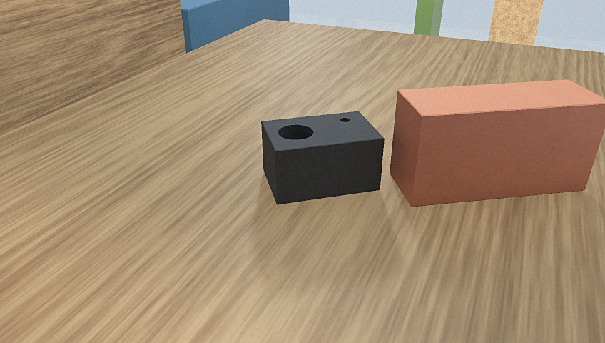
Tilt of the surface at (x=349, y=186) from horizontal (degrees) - 90°
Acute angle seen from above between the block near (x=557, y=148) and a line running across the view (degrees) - 9°
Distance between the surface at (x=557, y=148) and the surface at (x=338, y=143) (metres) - 0.161 meters
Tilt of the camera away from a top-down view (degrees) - 61°
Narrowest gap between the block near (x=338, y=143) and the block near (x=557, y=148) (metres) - 0.015 meters
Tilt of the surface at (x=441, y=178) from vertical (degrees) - 0°
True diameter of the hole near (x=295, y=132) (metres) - 0.027 meters
